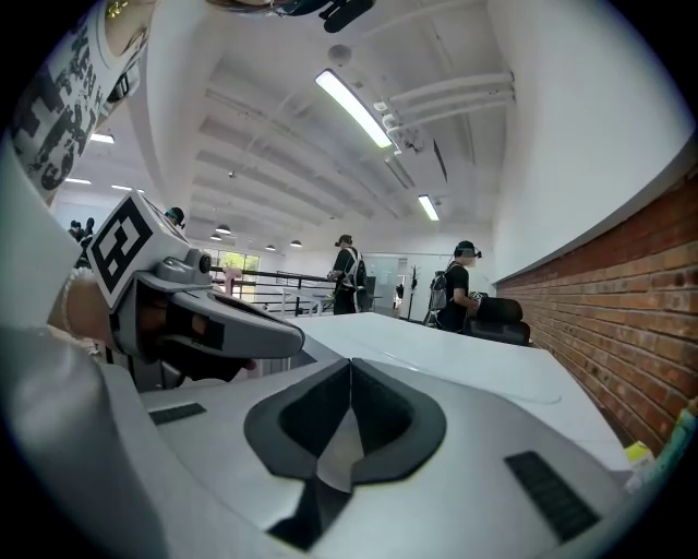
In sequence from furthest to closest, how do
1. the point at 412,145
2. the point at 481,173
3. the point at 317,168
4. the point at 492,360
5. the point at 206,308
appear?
1. the point at 317,168
2. the point at 481,173
3. the point at 412,145
4. the point at 492,360
5. the point at 206,308

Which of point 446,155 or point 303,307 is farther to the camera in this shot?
point 303,307

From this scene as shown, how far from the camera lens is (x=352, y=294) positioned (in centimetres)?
193.4

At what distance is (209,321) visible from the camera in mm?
85

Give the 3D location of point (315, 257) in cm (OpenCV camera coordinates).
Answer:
(-117.4, -69.3, 518.6)

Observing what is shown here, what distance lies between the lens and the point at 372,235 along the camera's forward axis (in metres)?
5.287

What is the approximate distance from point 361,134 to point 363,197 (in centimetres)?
207.5

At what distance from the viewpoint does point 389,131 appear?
55.04 inches

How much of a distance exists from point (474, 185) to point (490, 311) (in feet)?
8.896

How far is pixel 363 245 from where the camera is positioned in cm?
538.9

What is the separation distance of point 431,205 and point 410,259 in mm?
1897

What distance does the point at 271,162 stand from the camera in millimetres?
2702

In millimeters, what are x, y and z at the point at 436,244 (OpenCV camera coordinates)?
(2356, -966, 4238)

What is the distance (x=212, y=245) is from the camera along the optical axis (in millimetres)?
4615

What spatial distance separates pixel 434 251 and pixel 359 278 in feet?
10.816

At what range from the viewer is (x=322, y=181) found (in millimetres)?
3618

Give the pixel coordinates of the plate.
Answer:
(340, 443)

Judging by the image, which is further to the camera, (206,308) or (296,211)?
(296,211)
